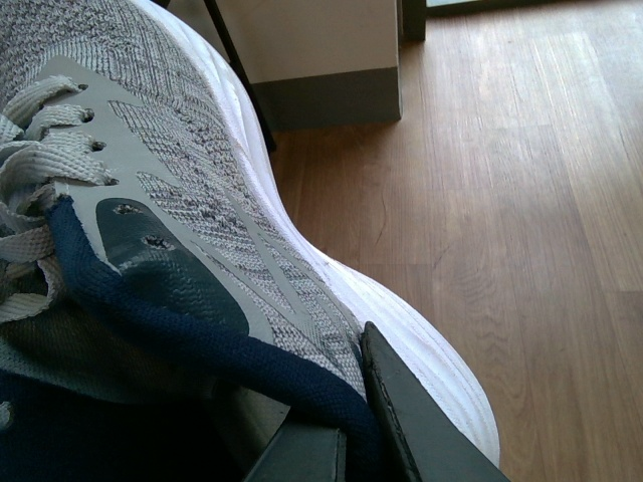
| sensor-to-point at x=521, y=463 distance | 528 millimeters. |
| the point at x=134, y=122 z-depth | 113 millimeters. |
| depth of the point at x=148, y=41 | 141 millimeters. |
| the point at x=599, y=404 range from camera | 546 millimeters. |
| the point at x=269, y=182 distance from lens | 159 millimeters. |
